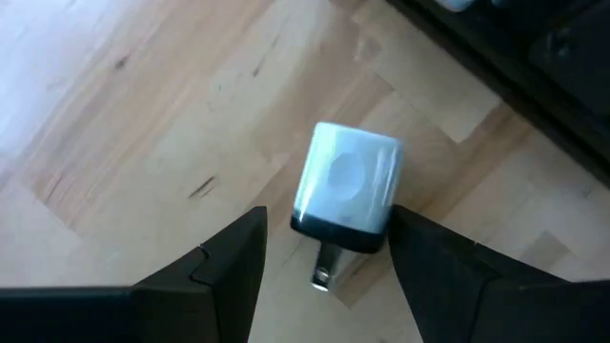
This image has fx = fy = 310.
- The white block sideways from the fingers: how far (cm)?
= right: 0.2
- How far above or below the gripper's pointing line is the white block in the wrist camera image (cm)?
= up: 1.8
